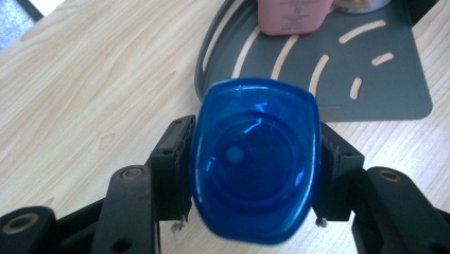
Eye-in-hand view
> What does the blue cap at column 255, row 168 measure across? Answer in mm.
46 millimeters
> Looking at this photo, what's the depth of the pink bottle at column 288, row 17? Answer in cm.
22.0 centimeters
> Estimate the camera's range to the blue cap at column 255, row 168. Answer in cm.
8.2 centimeters
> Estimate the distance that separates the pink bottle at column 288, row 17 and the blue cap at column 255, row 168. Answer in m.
0.189 meters
